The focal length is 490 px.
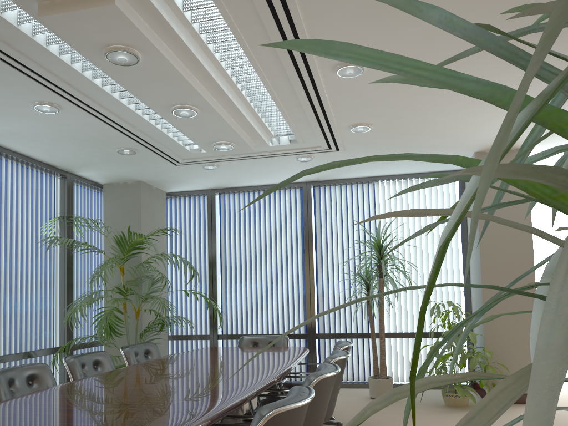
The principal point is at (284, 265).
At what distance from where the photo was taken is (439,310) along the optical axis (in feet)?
19.0

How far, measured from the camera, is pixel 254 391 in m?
3.05

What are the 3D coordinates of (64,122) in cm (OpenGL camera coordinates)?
(-209, 136, -466)

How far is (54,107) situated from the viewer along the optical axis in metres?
4.25

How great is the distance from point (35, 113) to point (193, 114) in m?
1.58

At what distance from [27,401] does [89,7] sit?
222 cm

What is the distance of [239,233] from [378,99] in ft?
12.5

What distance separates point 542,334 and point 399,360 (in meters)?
7.11

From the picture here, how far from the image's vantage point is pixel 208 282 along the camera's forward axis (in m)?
7.67

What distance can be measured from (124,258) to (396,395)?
226 inches

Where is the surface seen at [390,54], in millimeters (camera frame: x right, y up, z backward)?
(69, 136, -315)

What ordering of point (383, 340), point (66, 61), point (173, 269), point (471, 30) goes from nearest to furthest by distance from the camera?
point (471, 30)
point (66, 61)
point (383, 340)
point (173, 269)

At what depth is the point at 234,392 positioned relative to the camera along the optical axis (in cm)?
297

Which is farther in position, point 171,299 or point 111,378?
point 171,299

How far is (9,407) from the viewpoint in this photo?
2713 millimetres

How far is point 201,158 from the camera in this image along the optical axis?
594 centimetres

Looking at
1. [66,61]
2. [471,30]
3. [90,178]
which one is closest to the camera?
[471,30]

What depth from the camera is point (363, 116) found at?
4.73m

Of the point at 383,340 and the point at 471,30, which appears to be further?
the point at 383,340

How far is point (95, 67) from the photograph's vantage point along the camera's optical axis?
143 inches

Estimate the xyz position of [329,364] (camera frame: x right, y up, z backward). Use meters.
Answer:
(0.31, -0.68, -3.34)

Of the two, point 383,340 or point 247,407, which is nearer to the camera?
point 247,407

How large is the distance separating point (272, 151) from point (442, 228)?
9.21 feet
